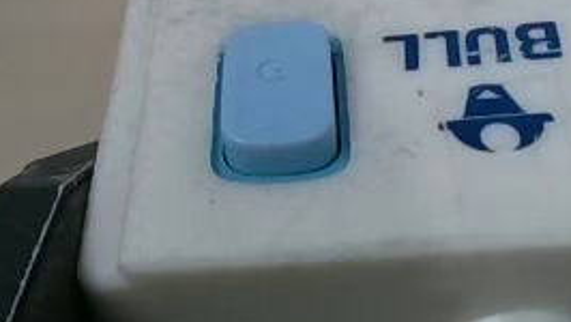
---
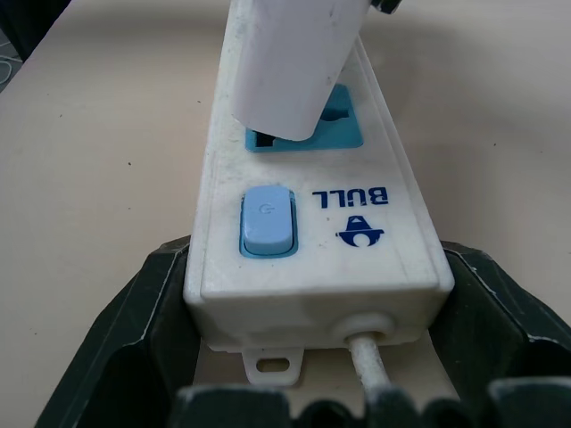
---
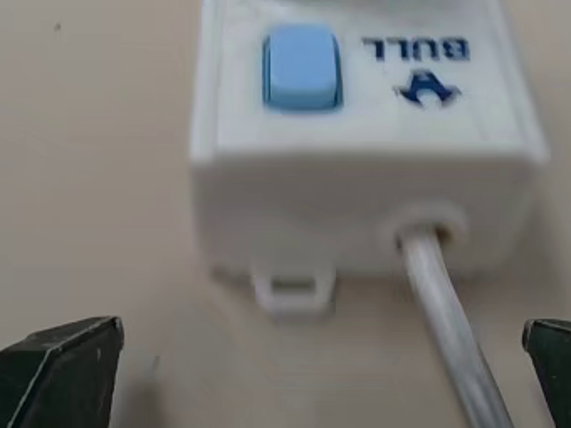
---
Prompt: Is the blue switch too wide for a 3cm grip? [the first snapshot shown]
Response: No.

